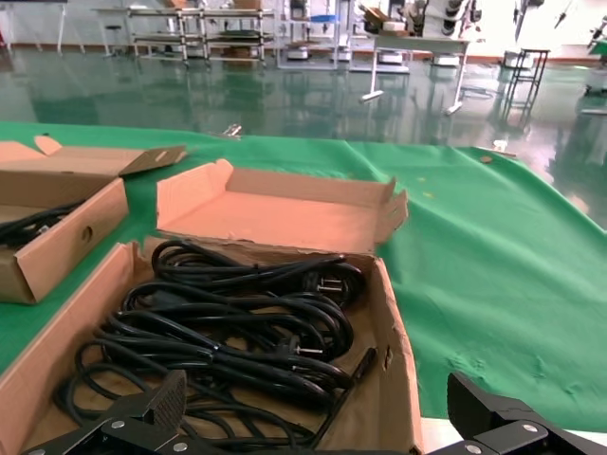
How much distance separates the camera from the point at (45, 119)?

327.1 cm

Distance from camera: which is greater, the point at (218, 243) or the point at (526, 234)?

The point at (526, 234)

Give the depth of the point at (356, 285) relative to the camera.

33.1 cm

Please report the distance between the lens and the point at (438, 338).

30.9 cm

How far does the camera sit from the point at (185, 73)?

467.0 cm

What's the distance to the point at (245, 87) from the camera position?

408.0 cm

